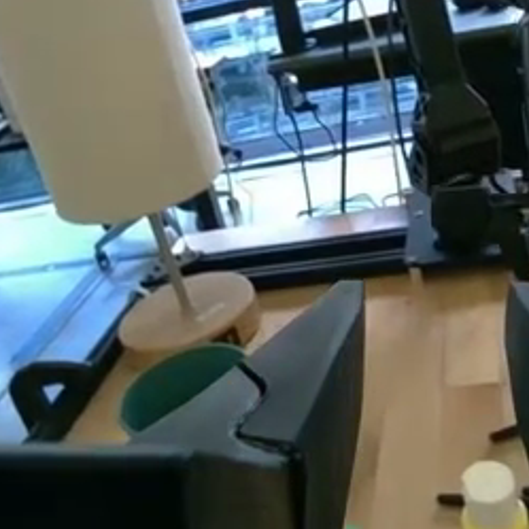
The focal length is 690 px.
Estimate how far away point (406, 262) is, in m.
0.73
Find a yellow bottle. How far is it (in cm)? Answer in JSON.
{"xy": [491, 515], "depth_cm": 33.6}
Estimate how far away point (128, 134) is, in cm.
57.0
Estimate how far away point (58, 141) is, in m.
0.57
